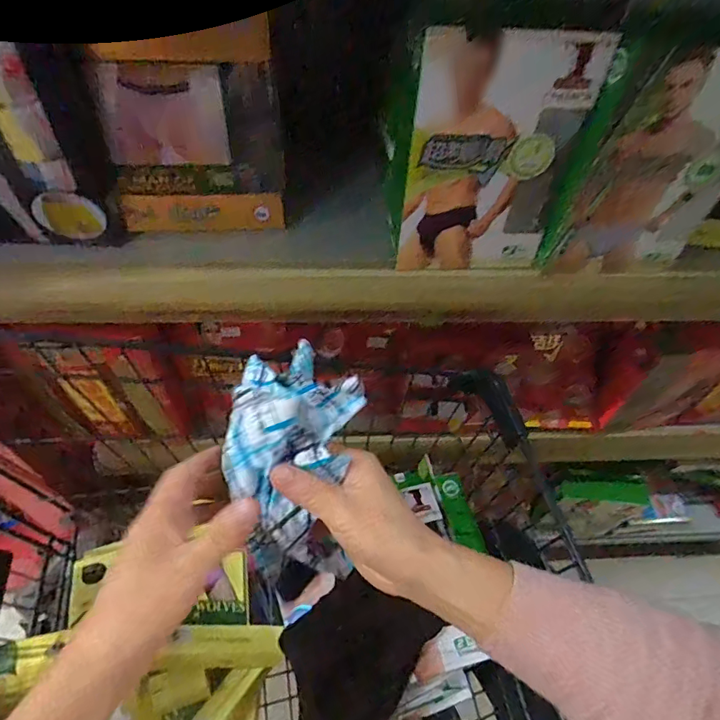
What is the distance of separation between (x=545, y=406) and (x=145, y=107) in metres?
0.58

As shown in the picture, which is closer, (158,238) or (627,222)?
(627,222)

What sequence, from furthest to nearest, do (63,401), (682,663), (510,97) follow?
(63,401)
(510,97)
(682,663)

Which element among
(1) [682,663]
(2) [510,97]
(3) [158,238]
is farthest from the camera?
(3) [158,238]

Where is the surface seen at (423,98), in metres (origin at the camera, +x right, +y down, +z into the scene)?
(0.042, -0.173, 0.314)

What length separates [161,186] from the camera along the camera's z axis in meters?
0.40

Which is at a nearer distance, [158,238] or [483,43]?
[483,43]

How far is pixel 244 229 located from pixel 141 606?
311mm

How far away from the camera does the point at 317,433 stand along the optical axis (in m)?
0.32

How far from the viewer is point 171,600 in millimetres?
256

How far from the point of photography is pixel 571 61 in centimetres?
30.5

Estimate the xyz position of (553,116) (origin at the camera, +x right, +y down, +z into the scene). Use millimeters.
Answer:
(135, -170, 330)

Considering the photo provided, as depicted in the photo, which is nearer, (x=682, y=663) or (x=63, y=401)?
(x=682, y=663)

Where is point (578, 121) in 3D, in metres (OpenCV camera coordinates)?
(0.155, -0.169, 0.336)

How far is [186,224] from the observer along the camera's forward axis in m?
0.43

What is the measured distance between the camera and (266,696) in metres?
0.53

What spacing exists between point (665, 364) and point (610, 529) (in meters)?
0.40

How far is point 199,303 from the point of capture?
462mm

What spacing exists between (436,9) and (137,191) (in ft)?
0.89

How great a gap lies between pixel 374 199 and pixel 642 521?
2.783ft

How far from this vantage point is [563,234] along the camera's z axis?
39.5cm

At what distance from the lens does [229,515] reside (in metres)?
0.27

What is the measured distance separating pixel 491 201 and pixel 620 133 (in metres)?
0.10
